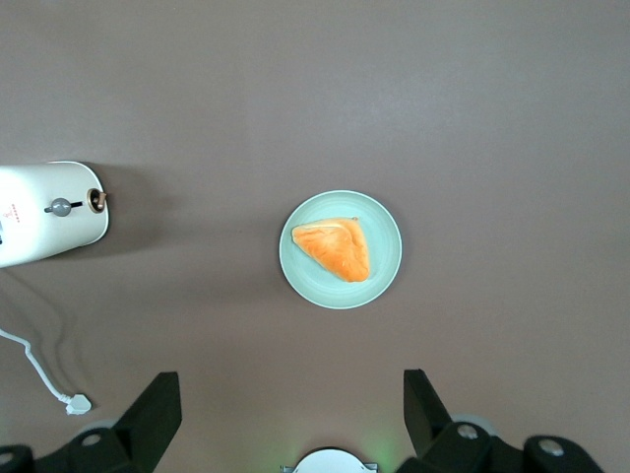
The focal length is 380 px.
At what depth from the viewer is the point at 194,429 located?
2.335 ft

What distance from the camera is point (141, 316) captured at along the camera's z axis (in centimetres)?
66.7

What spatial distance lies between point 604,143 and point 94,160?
825 millimetres

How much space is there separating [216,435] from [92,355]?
0.272m

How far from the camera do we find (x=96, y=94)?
1.941 feet

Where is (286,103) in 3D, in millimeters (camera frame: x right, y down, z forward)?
(-51, -209, 593)

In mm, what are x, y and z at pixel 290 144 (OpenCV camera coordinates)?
(-45, -148, 605)

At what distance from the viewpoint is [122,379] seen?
69.2cm

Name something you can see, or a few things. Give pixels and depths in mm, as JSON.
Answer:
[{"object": "toaster", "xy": [44, 211], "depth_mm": 481}]

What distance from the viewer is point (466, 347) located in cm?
67.5

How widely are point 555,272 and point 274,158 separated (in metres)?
0.515

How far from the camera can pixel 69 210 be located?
0.492m

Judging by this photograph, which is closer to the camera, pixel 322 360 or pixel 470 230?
pixel 470 230

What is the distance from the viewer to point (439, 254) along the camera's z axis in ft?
2.101

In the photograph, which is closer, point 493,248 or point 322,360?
point 493,248

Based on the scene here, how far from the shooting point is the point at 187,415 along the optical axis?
0.706 m

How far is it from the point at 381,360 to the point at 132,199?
20.10 inches

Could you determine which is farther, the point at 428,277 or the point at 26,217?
the point at 428,277
